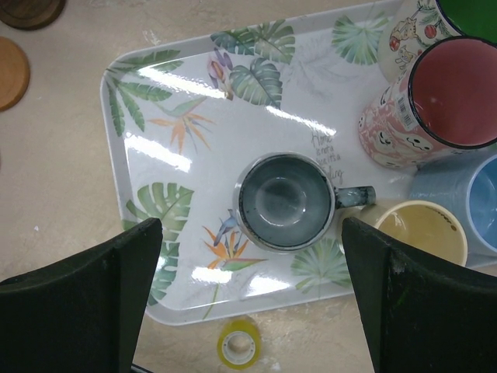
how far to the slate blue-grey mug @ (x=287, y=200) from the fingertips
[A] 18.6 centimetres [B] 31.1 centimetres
A

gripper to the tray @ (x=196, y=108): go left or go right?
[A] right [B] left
B

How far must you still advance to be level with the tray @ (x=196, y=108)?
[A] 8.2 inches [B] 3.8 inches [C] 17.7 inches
A

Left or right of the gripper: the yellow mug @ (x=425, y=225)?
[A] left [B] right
B

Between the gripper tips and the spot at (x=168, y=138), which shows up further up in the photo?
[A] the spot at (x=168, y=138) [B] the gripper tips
A

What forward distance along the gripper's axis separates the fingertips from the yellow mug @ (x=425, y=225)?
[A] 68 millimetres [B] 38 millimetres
A

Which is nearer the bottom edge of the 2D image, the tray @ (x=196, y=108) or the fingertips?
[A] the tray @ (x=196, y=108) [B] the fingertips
B

